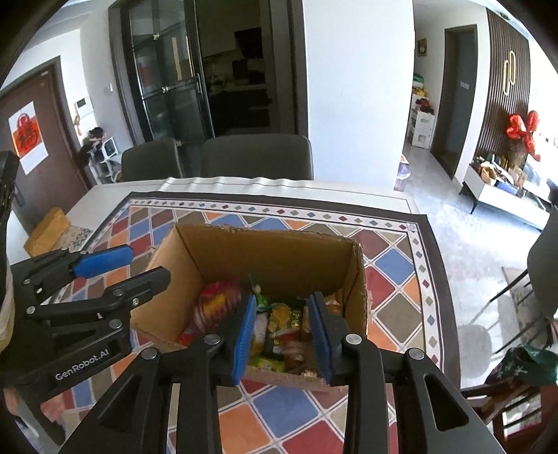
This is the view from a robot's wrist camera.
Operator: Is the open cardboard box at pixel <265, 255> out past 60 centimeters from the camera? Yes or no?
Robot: no
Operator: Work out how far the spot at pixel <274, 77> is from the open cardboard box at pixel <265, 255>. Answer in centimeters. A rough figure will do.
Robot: 142 centimeters
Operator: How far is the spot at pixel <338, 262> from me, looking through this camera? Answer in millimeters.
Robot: 246 millimeters
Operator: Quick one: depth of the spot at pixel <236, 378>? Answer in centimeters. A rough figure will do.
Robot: 6 centimeters
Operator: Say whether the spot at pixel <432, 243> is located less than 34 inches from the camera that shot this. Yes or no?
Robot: yes
